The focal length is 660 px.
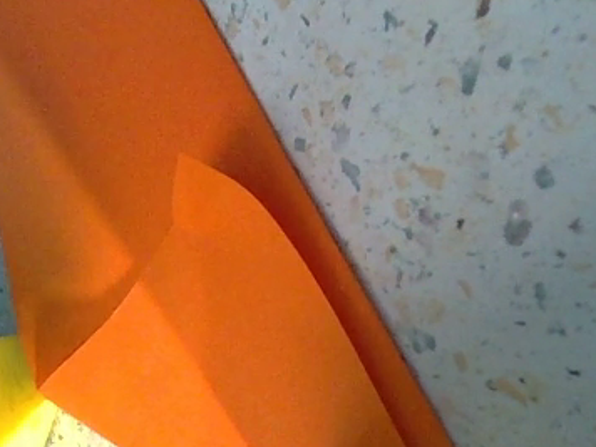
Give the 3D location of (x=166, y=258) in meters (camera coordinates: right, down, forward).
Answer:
(-0.022, 0.006, 0.112)

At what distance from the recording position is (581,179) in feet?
0.204

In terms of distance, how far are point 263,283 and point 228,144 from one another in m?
0.022

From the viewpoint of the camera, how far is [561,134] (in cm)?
6.3

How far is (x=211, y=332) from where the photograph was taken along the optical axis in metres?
0.104

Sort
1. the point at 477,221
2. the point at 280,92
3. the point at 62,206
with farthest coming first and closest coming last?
1. the point at 62,206
2. the point at 280,92
3. the point at 477,221

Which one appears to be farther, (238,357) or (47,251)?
(47,251)

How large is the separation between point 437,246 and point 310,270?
0.066ft

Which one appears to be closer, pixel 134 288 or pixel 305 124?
pixel 305 124

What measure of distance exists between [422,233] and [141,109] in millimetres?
61

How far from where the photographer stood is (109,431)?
0.136 meters

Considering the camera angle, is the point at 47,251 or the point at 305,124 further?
the point at 47,251

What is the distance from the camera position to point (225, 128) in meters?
0.100

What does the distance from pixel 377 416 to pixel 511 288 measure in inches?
0.99

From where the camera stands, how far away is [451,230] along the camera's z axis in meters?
0.073

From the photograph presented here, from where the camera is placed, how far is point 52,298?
5.94 inches

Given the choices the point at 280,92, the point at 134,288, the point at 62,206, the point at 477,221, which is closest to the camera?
the point at 477,221

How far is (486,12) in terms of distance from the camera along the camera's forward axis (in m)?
0.068

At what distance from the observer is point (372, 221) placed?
0.082 m

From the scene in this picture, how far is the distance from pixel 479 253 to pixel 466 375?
14 millimetres

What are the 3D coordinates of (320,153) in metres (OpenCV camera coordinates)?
(0.003, -0.009, 0.087)

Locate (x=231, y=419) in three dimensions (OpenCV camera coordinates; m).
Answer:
(-0.011, 0.031, 0.103)
